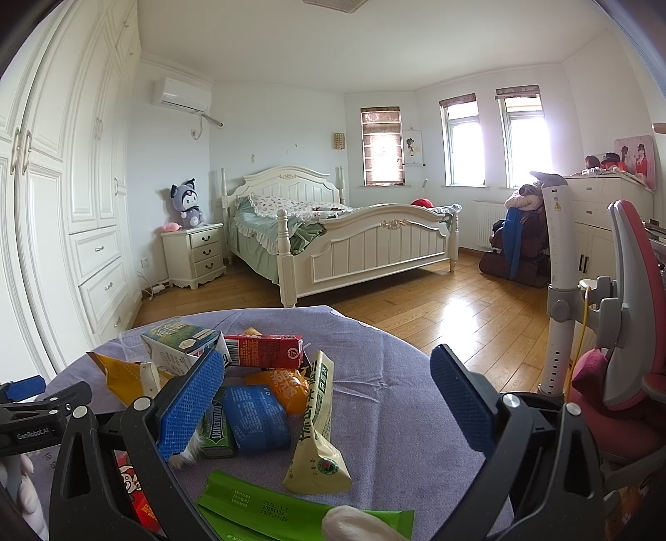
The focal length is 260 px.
Give the depth of the surface at (191, 167) relative to the camera. Measure in meters. Format: JSON

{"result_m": 2.64}

Can you measure the surface at (541, 340) to the surface at (314, 476)? Measure in meters. Format: JSON

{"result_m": 1.65}

Please report the distance between the lens and the surface at (456, 294). Measure in meters. Format: JSON

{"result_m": 1.94}

From this vantage point, how far off is the surface at (541, 340)? Measure in meters. Format: JSON

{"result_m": 1.10}

Depth reading at the surface at (314, 476)? Measure in meters. Format: JSON

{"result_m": 0.13}

Say which is nearer to the lens: the surface at (497, 312) or the surface at (446, 170). Format: JSON

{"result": "surface at (497, 312)"}

